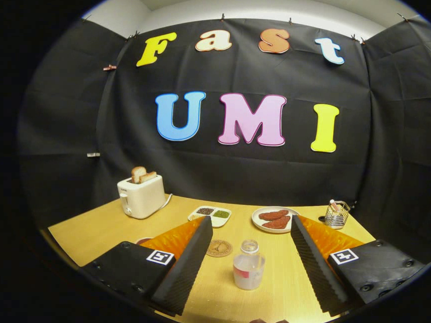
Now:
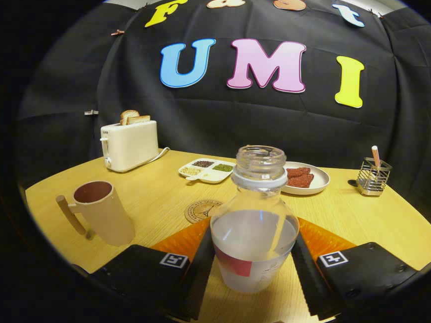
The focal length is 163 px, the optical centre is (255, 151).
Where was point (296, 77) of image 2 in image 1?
[277, 131]
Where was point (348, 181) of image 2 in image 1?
[319, 217]
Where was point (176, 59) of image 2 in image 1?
[170, 111]
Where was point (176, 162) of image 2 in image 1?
[183, 210]
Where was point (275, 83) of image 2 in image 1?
[259, 139]
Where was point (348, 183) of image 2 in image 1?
[319, 219]
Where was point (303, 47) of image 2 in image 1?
[283, 99]
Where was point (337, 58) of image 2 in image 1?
[315, 106]
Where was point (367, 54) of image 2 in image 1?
[344, 95]
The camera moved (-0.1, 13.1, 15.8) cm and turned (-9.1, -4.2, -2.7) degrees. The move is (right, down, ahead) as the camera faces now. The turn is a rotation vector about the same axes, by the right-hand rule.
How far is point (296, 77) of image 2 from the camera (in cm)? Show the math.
Same point in image 1: (277, 131)
Lens distortion: too large to triangulate
Depth ≈ 62.9 cm
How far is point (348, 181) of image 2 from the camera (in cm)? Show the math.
Same point in image 1: (319, 217)
Lens distortion: too large to triangulate
Depth ≈ 46.4 cm
